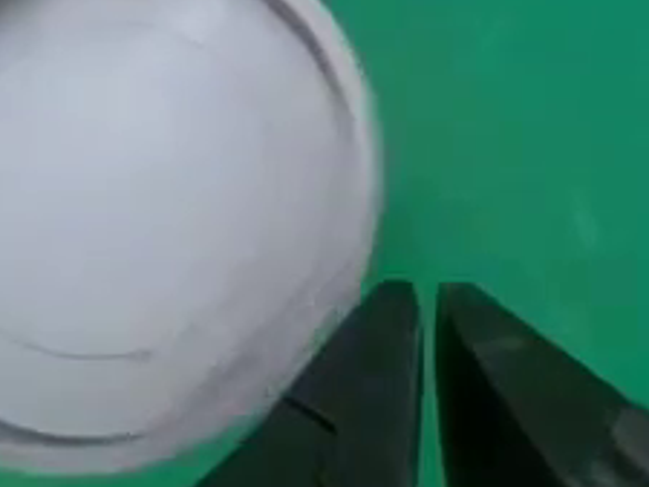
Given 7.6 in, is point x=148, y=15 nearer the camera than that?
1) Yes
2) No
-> 1
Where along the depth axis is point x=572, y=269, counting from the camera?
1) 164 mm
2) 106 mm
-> 1
